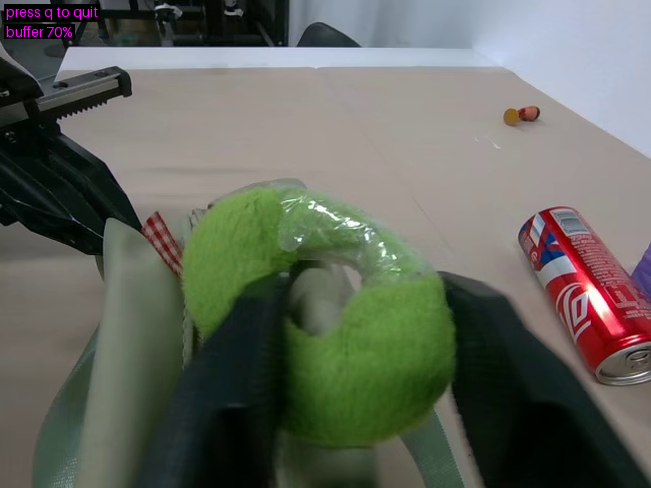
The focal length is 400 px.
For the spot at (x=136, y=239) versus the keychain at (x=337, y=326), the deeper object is the spot at (x=136, y=239).
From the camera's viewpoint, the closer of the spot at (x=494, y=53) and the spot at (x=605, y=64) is the spot at (x=605, y=64).
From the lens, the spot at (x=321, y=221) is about 10.1 centimetres away.
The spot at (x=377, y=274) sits 9.0 centimetres from the camera.
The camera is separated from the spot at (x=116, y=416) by 8.8 centimetres.
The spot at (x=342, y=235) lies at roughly 9.9 centimetres from the camera.
